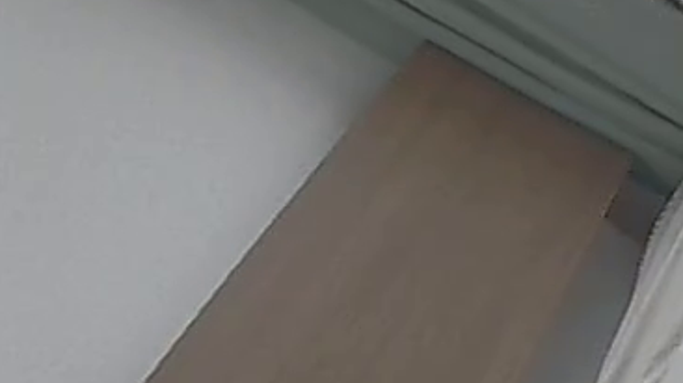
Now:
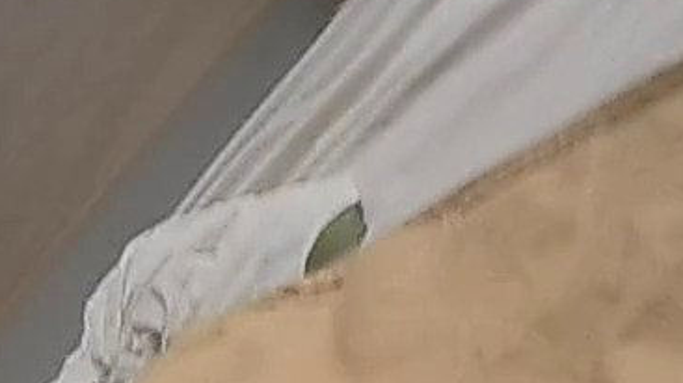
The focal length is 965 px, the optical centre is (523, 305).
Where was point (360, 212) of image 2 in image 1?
out of view
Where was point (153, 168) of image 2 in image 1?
out of view
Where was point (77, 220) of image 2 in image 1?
out of view
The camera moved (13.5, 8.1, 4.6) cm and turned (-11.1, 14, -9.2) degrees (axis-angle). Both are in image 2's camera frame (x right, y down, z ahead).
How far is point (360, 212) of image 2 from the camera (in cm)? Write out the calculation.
Same point in image 1: out of view, so can't triangulate
Estimated depth ≈ 56.7 cm
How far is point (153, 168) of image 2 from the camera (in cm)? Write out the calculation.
Same point in image 1: out of view, so can't triangulate
Estimated depth ≈ 119.1 cm
